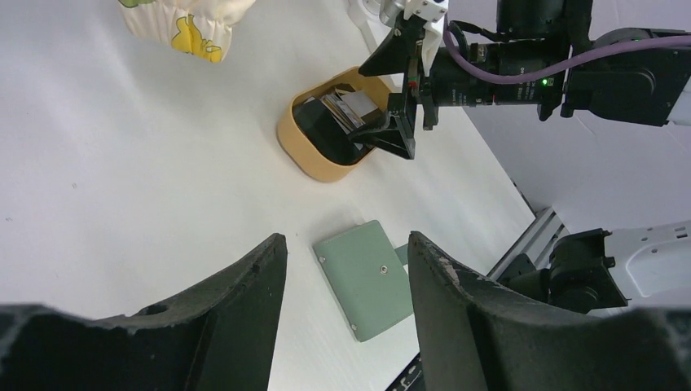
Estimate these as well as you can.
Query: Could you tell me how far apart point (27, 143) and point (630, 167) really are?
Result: Looks like 0.804 meters.
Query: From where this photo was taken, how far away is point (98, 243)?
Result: It's about 0.258 meters away.
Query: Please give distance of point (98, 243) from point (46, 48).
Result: It's about 0.180 meters.
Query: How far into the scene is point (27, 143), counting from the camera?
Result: 0.260 meters from the camera.
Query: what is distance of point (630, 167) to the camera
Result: 0.605 meters, roughly.
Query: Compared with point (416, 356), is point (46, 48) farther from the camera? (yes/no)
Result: No.
